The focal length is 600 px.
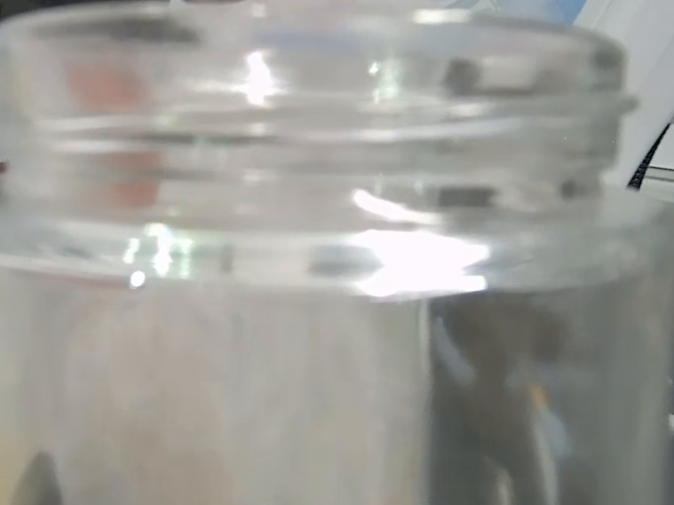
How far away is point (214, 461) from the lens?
0.264 ft

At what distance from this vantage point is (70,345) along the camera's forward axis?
0.089 meters

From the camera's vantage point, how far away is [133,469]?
0.080m

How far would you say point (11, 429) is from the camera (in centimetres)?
8.5

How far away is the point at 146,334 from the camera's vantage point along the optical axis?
0.089 m

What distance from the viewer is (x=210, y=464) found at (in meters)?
0.080

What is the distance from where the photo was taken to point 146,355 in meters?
0.088

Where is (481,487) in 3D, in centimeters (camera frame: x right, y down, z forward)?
(2.0, 3.1, 9.3)

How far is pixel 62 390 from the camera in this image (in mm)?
87

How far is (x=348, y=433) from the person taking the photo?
0.085 m
